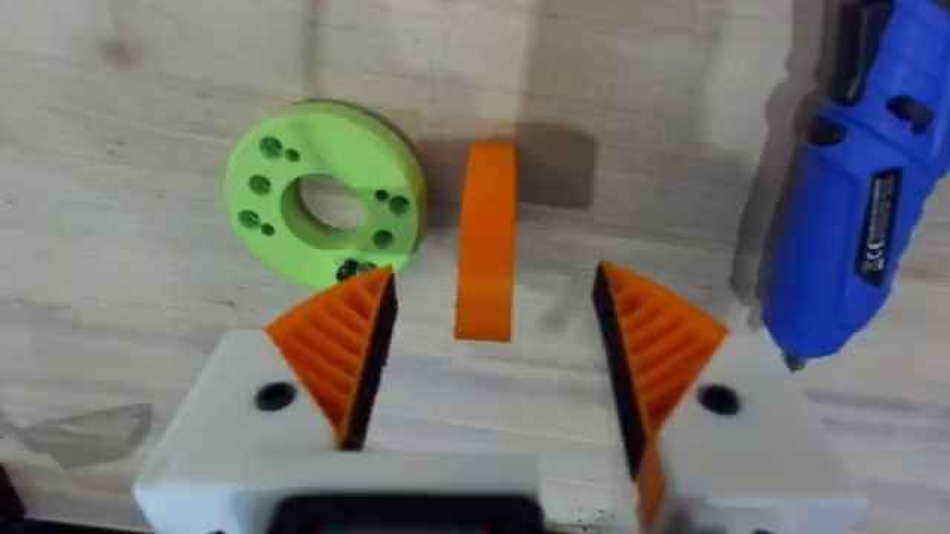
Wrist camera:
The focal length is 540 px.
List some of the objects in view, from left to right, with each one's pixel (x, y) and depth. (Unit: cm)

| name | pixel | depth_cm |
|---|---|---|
| green plastic ring | [266, 211] | 24.0 |
| orange plastic block | [489, 209] | 19.5 |
| blue electric screwdriver | [878, 147] | 19.2 |

